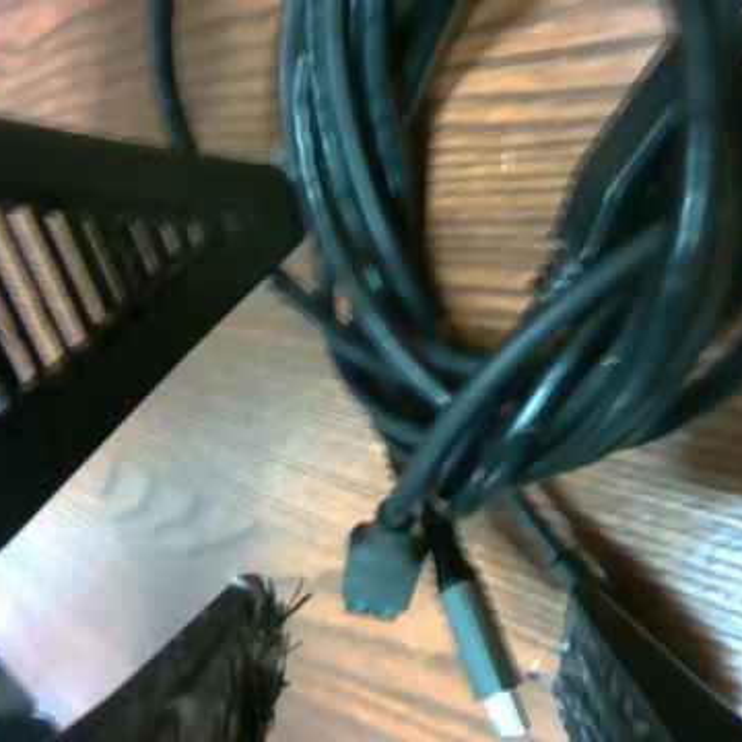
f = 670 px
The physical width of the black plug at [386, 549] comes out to 14 millimetres.
